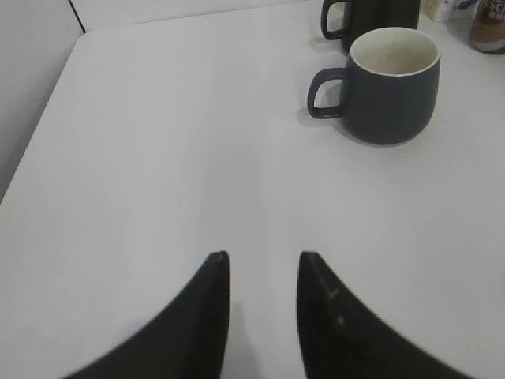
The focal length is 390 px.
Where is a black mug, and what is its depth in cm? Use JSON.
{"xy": [390, 75], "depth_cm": 32.9}
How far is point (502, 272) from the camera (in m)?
0.284
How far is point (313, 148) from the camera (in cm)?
38.7
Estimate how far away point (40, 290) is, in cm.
31.6
